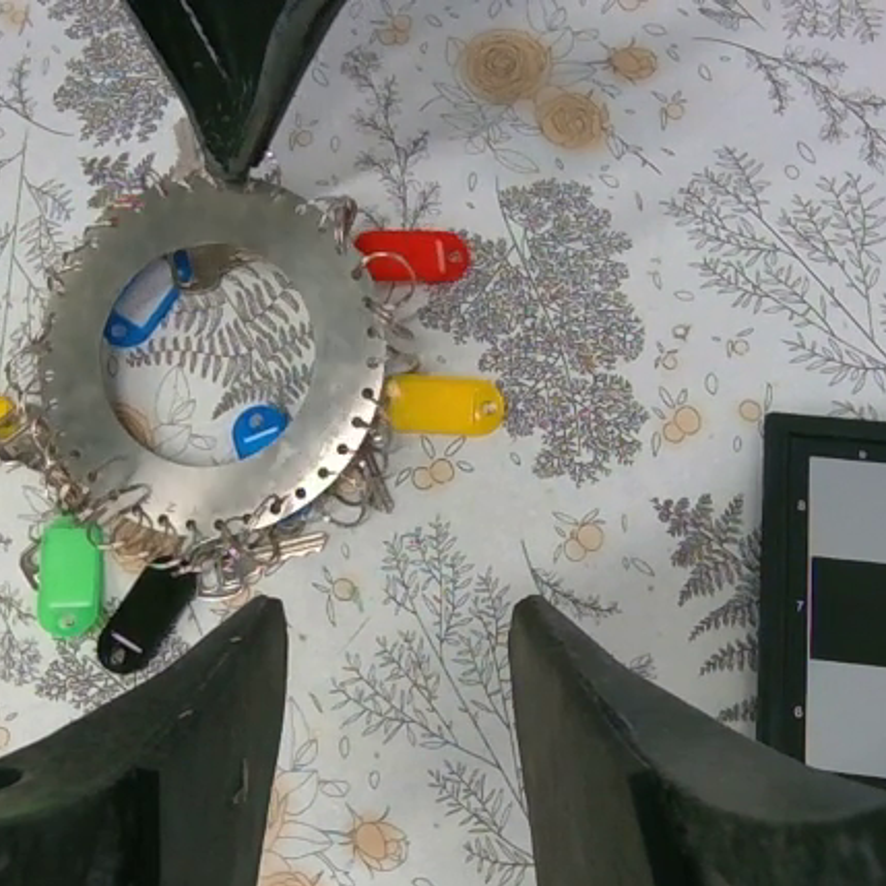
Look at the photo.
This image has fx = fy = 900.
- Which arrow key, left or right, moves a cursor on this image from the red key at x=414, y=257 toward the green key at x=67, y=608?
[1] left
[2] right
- [1]
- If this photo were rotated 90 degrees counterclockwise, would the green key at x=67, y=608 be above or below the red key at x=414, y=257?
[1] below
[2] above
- [1]
